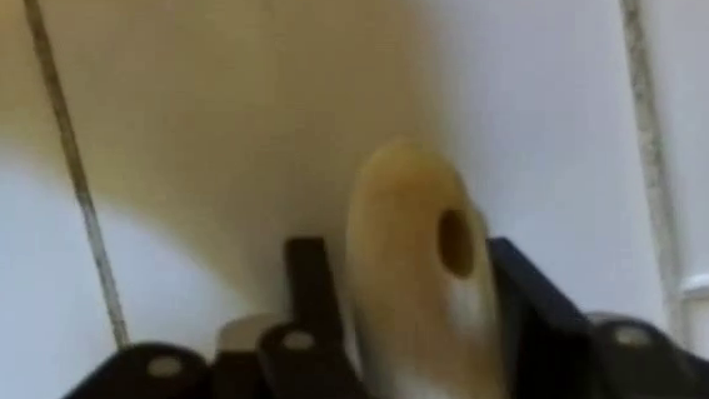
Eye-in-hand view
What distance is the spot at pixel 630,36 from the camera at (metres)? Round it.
0.17 metres
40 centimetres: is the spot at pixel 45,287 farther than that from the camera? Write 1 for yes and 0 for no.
0
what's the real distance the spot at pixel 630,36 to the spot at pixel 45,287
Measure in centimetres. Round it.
12 centimetres
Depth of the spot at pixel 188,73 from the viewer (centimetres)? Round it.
16 centimetres
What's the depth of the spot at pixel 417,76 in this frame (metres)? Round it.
0.17 metres
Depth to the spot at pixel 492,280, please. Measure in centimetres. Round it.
16 centimetres
